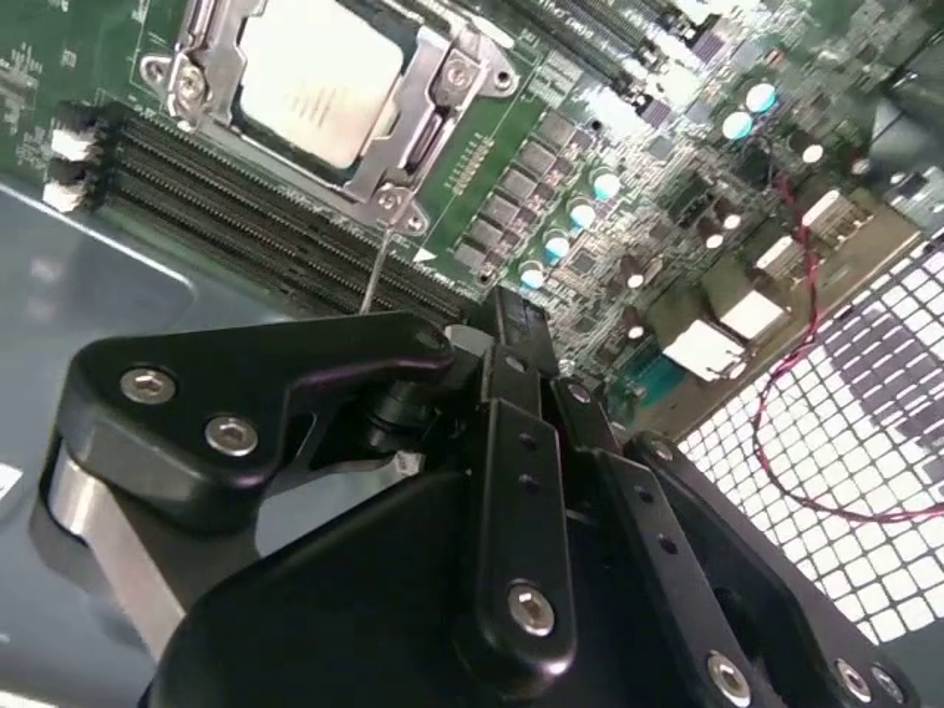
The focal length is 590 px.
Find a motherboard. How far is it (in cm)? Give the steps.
Pixel: (614, 161)
Endpoints: (59, 212), (884, 212)
Size in the image = 884 − 59 = 825 px
Actual size ≈ 26.9 cm
Depth = focal length × actual size ÷ size in the image = 590 × 26.9 ÷ 825 = 19.2 cm
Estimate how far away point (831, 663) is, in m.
0.078
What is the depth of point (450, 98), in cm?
18.0
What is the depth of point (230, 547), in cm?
6.9
